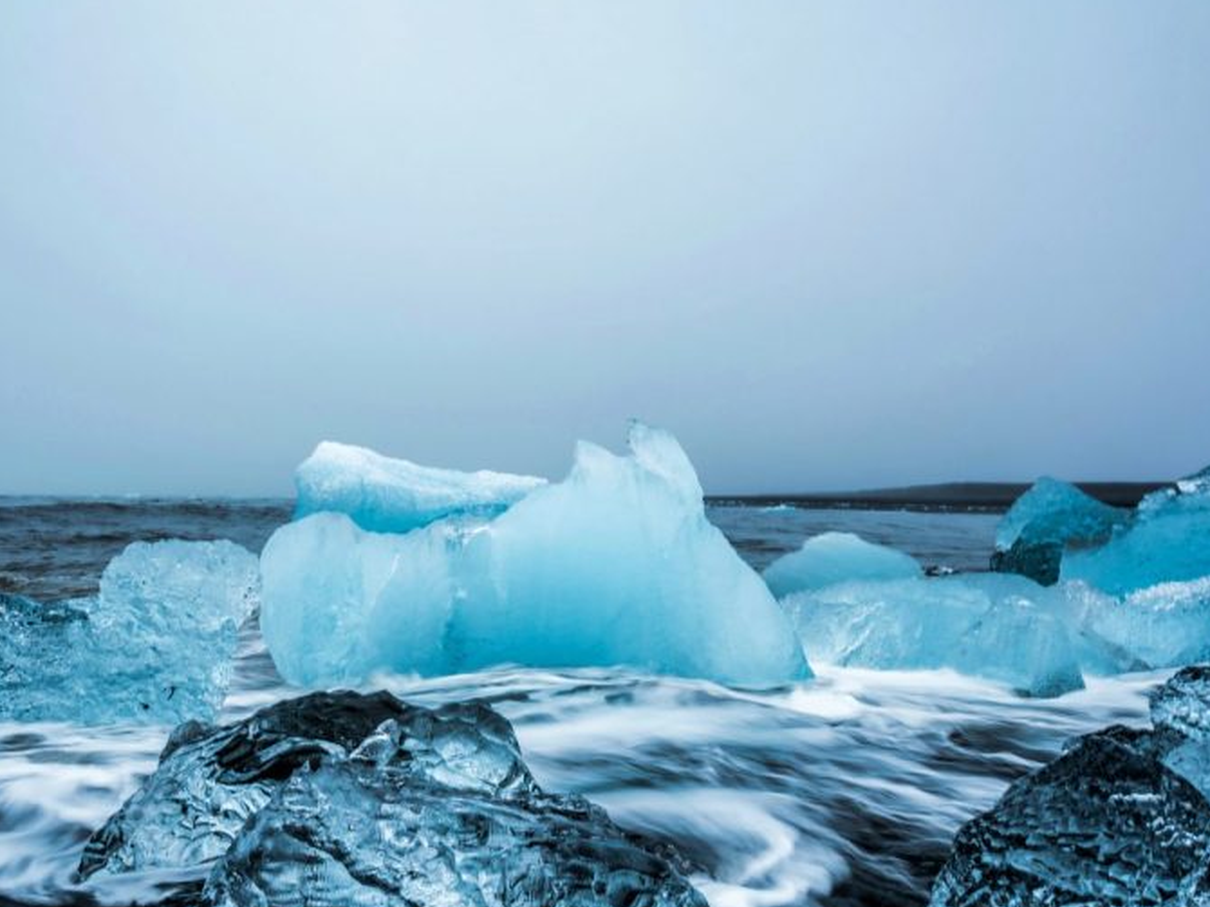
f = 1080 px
Question: Let me know the depth of the glacial ice chunk at (450, 898). (Unit: m)
Answer: 1.65 m.

Question: the depth at the frozen ice shard at (533, 584) in m?
Answer: 3.63 m.

Question: Less than 0.8 m between the lens and pixel (1097, 904)?
Answer: Nope.

Question: For this image, determine the depth of pixel (521, 617). (Unit: m)
Answer: 3.67 m.

Question: please estimate depth for pixel (360, 848)
(Unit: m)
Answer: 1.65 m.

Question: Camera distance of pixel (976, 602) in m?
Answer: 4.13 m.

